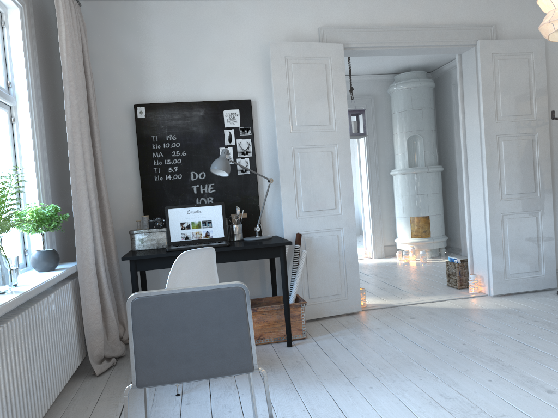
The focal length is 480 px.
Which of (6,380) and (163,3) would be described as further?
(163,3)

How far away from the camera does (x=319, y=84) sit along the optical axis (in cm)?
407

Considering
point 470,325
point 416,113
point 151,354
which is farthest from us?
point 416,113

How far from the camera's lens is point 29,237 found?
2.98 m

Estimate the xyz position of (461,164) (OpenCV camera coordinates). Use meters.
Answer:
(2.62, -0.77, 6.93)

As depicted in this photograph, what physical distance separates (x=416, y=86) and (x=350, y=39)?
3092mm

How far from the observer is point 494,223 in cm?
443

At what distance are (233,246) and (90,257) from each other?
3.10ft

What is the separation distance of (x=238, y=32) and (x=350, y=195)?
5.48 feet

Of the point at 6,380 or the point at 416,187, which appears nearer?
the point at 6,380

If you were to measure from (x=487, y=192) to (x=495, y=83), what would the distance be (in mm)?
1003

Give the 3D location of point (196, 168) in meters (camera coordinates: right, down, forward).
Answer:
(-0.68, -0.40, 3.97)

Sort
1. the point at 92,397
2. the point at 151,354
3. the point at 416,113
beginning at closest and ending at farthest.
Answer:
1. the point at 151,354
2. the point at 92,397
3. the point at 416,113

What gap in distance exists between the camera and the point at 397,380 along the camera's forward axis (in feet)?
8.94

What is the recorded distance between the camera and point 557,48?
458 cm

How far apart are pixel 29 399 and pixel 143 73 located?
8.74ft

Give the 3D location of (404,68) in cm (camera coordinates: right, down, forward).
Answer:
(184, -220, 710)

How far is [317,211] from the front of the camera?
4.10 meters

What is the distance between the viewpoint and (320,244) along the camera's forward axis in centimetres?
410

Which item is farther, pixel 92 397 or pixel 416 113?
pixel 416 113

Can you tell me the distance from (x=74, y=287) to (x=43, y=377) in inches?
32.9

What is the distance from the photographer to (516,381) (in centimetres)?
259

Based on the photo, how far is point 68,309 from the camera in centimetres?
292
